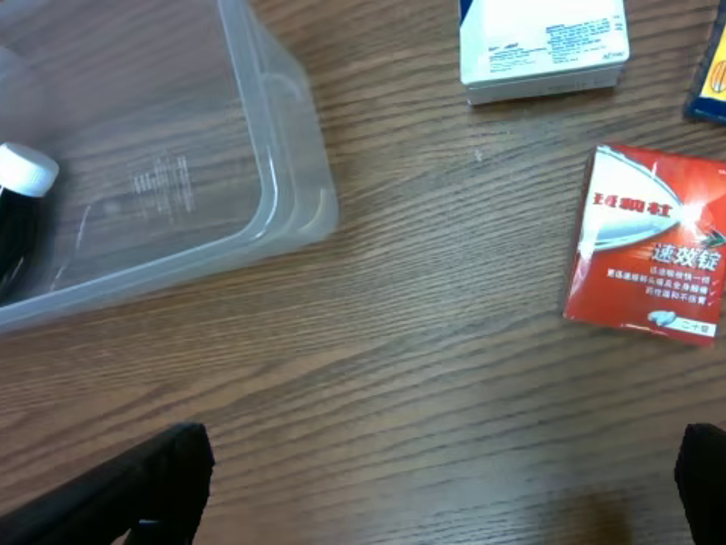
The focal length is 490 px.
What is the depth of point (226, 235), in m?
0.304
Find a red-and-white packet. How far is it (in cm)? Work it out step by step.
Pixel: (661, 211)
Edge pixels: (637, 329), (670, 155)
Span in pixels = √((670 − 637)² + (329 − 155)²) = 177 px
Real span ≈ 8.5 cm
Distance = focal length × real span / span in pixels = 490 × 8.5 / 177 = 23.5 cm
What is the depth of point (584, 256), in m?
0.241
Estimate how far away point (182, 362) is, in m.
0.310
